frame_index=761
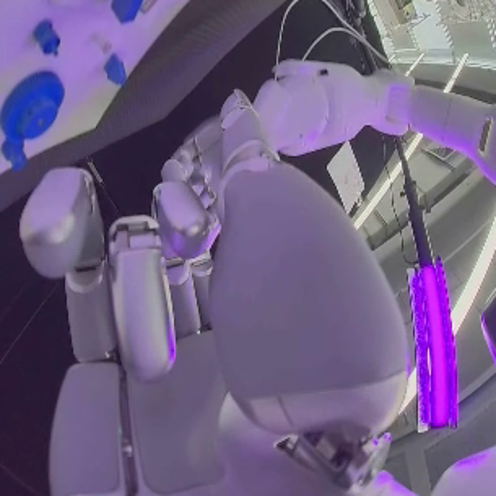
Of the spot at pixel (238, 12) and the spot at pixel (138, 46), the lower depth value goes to the spot at pixel (138, 46).
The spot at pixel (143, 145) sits 0.832 meters from the camera.
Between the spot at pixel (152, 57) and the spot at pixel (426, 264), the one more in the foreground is the spot at pixel (152, 57).
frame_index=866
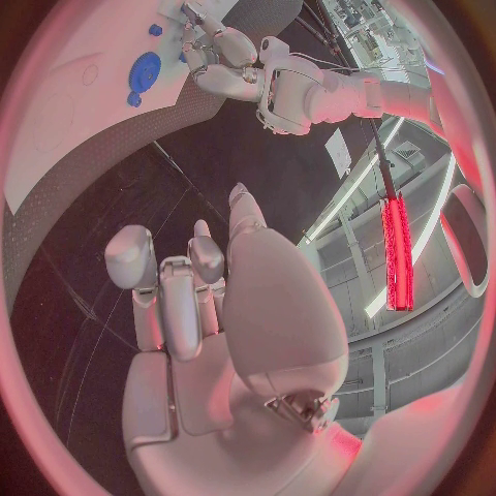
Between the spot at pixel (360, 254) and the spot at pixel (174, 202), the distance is 2.649 meters.
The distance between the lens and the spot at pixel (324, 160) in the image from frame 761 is 1.130 meters.
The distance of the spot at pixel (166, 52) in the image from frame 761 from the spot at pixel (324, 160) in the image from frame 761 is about 1.038 meters.
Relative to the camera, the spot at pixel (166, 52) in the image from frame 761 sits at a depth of 0.265 meters.
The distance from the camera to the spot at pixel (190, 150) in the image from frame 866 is 0.852 meters.
